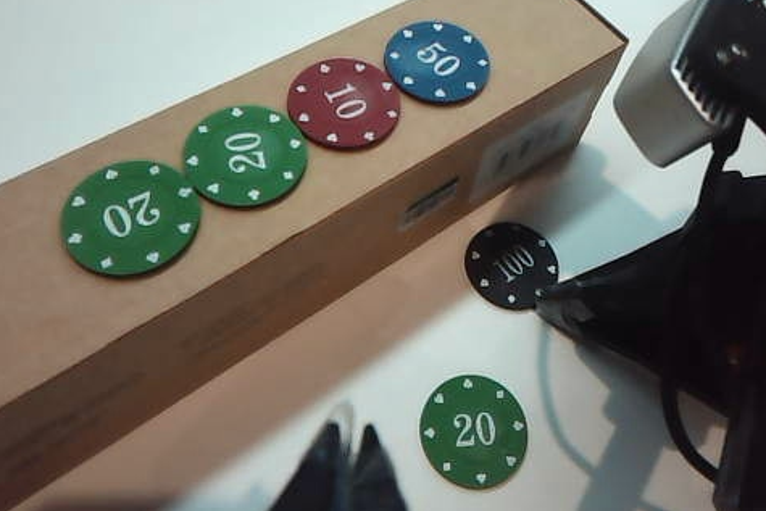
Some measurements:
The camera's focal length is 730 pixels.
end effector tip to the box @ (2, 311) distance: 147 millimetres
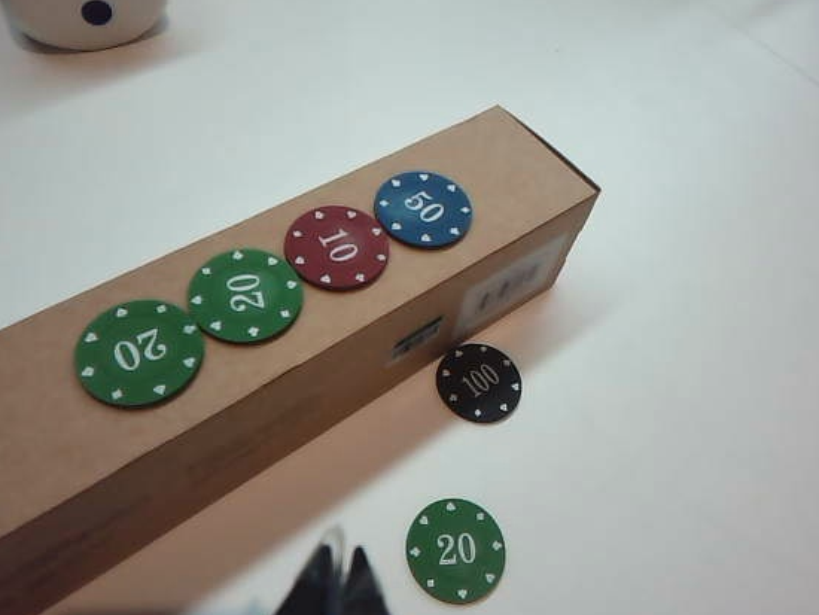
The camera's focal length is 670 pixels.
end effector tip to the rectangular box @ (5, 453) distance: 147 millimetres
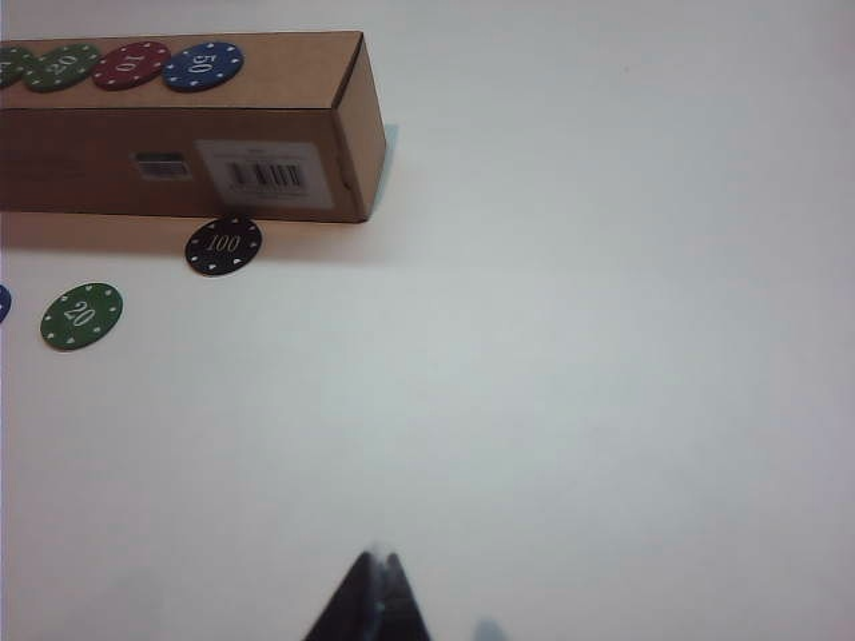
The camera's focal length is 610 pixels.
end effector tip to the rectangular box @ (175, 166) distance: 264 millimetres
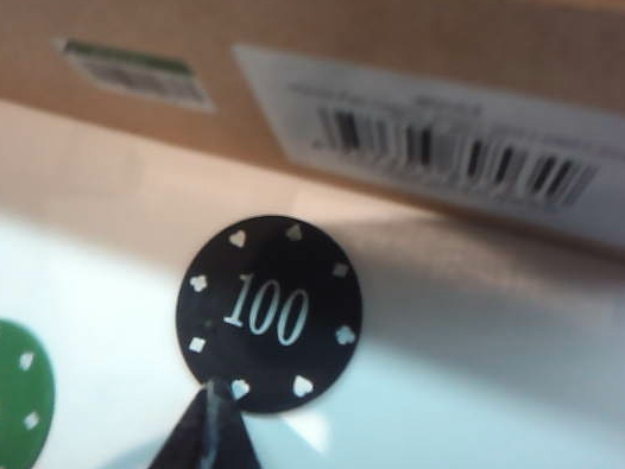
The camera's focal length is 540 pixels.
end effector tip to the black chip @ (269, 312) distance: 20 millimetres
